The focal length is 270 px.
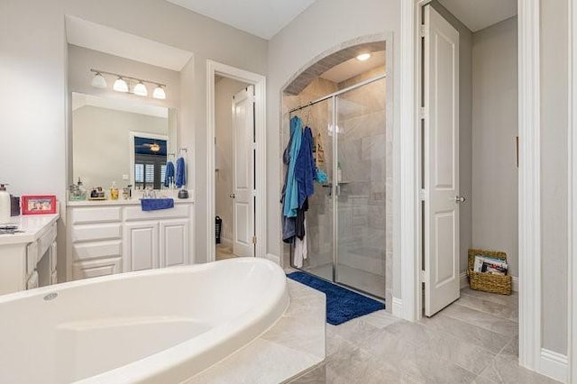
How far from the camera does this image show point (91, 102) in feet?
9.43

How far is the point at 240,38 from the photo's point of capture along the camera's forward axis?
3191 millimetres

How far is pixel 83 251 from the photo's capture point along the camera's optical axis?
2.36m

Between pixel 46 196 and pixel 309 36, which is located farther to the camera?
pixel 309 36

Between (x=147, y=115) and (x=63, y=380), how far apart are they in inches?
109

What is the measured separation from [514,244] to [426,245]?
1.26 metres

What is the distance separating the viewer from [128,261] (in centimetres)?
256

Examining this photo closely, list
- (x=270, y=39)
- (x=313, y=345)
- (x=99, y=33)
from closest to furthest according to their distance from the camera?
1. (x=313, y=345)
2. (x=99, y=33)
3. (x=270, y=39)

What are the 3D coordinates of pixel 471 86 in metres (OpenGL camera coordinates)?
(1.89, 1.10, -2.80)

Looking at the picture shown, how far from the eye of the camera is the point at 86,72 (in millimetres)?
2838

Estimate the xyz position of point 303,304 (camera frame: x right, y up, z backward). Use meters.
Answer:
(0.06, -0.49, -1.17)

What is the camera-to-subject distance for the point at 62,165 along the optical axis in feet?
7.43

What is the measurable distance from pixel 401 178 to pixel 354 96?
1.44 meters

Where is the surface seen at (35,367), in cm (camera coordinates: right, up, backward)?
(-101, -70, -108)

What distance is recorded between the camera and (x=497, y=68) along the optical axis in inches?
105

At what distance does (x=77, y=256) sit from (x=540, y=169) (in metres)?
3.32

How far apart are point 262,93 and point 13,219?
8.52ft

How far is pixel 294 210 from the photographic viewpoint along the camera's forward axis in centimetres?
291

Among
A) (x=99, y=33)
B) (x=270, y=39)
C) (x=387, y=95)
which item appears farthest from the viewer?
(x=270, y=39)

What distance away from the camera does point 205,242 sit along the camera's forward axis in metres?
2.95

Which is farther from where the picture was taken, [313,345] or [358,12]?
[358,12]

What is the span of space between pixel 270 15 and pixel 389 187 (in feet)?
7.49

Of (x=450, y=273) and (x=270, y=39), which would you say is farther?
(x=270, y=39)
